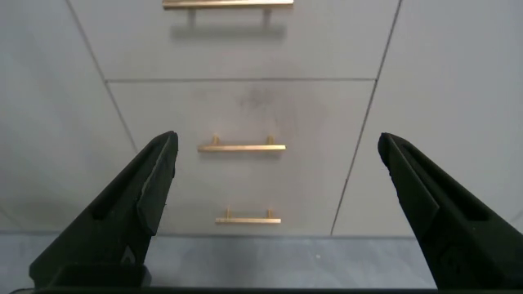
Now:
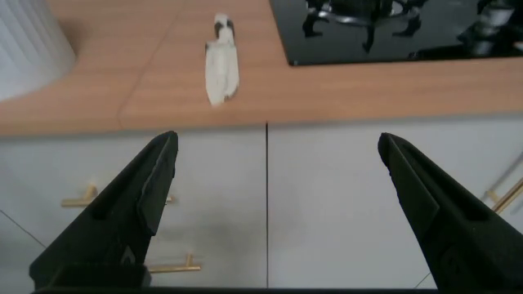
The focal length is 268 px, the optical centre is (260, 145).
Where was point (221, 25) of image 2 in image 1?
out of view
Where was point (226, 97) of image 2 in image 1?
out of view
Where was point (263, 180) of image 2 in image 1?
[388, 25]
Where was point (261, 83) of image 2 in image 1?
out of view
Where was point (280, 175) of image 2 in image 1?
[411, 18]
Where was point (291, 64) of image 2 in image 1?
out of view
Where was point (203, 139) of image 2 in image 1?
out of view
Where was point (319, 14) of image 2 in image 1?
out of view
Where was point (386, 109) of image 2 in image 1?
out of view
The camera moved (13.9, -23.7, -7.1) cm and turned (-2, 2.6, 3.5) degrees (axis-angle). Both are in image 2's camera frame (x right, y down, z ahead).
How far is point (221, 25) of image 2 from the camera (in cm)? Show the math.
Match in image 1: out of view, so can't triangulate
Depth ≈ 34.5 cm
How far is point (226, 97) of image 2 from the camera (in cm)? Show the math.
Match in image 1: out of view, so can't triangulate
Depth ≈ 28.1 cm
